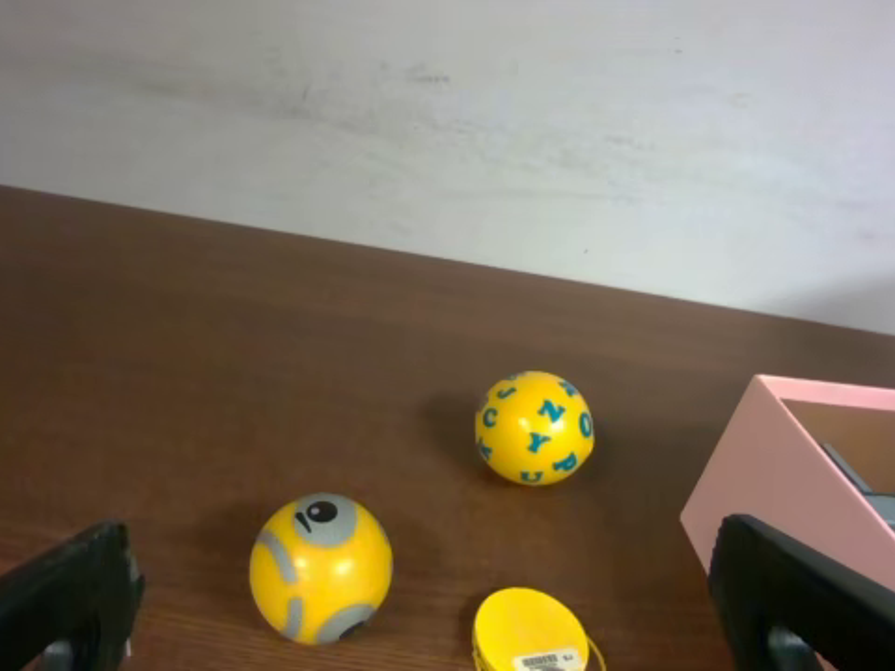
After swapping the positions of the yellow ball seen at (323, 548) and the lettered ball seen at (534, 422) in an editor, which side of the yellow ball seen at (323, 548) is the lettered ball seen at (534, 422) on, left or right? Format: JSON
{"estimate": "left"}

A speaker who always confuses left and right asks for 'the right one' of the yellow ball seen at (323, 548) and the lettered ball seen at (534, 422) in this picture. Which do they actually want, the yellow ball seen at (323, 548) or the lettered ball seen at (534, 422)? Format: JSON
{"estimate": "the yellow ball"}

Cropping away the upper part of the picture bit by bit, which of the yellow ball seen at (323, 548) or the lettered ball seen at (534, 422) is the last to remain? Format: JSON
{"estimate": "the yellow ball"}

